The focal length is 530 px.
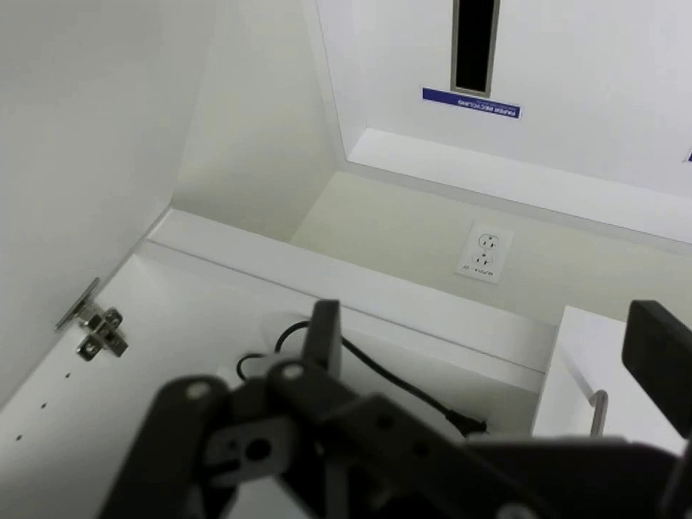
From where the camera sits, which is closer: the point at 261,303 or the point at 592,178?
the point at 261,303

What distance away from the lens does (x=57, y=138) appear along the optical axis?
1.662 feet

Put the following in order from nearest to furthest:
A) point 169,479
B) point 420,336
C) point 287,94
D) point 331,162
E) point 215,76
point 169,479, point 420,336, point 215,76, point 287,94, point 331,162

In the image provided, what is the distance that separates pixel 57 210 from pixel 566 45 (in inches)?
27.94

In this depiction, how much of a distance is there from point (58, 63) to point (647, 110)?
2.583 ft

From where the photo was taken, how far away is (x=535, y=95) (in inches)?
33.96

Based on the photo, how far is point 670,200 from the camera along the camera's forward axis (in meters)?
0.895

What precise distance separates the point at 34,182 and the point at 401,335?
358 mm

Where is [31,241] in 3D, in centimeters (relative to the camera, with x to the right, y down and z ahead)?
(-29.0, -1.6, 51.2)

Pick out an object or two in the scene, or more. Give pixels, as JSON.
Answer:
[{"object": "black cord", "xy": [391, 375]}]

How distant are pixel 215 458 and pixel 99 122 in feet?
1.716

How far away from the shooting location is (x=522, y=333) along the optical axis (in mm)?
450

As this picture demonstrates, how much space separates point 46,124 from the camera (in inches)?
19.46

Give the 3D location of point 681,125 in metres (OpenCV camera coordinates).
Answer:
(0.521, -0.209, 0.790)

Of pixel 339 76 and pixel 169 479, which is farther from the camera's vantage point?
pixel 339 76

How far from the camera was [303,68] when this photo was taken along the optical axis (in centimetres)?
85.4

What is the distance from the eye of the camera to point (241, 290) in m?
0.508

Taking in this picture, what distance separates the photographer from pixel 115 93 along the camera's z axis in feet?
1.808
